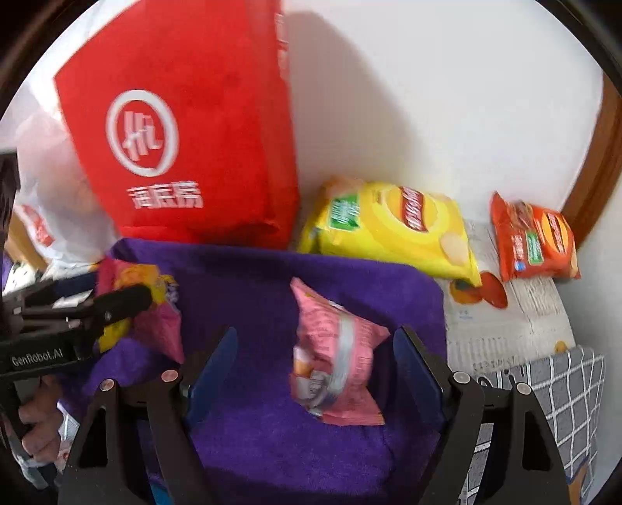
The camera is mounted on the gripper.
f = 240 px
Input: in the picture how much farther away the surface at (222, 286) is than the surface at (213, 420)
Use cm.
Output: 7.4
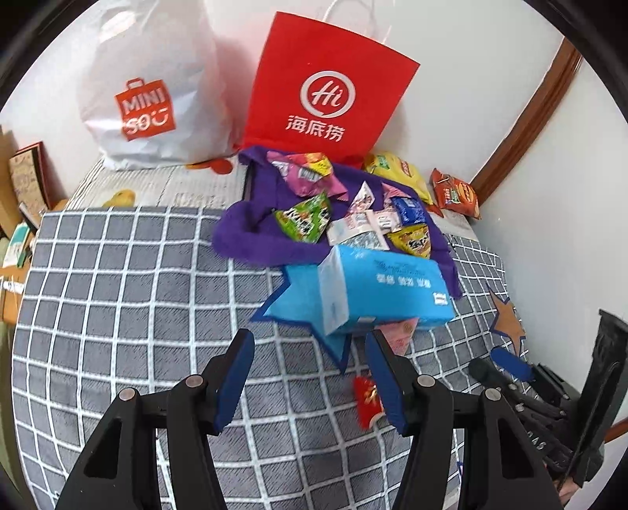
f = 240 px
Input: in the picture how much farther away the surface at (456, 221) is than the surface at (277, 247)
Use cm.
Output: 28.0
